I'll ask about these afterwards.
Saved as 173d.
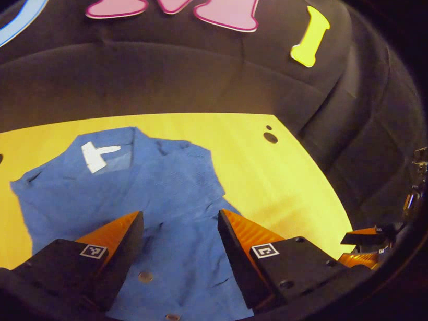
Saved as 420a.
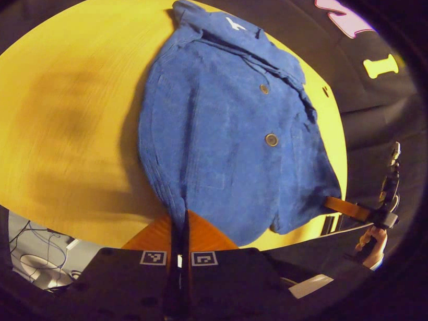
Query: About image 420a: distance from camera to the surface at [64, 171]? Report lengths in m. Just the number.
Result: 0.124
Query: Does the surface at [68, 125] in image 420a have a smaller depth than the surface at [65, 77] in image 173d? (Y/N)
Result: Y
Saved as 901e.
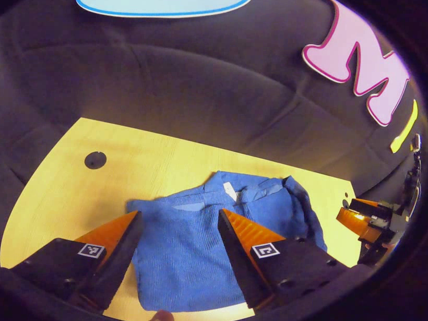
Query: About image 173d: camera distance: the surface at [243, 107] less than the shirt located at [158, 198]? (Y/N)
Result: N
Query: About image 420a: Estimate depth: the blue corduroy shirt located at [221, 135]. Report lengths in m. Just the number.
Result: 0.221
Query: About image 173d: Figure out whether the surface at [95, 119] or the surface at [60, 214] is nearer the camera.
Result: surface at [60, 214]
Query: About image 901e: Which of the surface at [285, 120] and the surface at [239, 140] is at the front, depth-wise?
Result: surface at [285, 120]
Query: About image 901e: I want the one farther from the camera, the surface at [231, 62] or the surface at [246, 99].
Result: surface at [246, 99]
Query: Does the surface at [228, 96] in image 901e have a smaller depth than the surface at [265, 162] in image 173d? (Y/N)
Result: Y
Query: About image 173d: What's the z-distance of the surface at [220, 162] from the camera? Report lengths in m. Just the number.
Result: 0.376
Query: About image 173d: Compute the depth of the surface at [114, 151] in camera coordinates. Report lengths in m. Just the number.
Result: 0.302
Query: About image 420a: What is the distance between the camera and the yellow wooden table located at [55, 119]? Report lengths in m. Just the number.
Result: 0.119
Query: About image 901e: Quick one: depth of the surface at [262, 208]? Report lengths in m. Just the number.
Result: 0.375
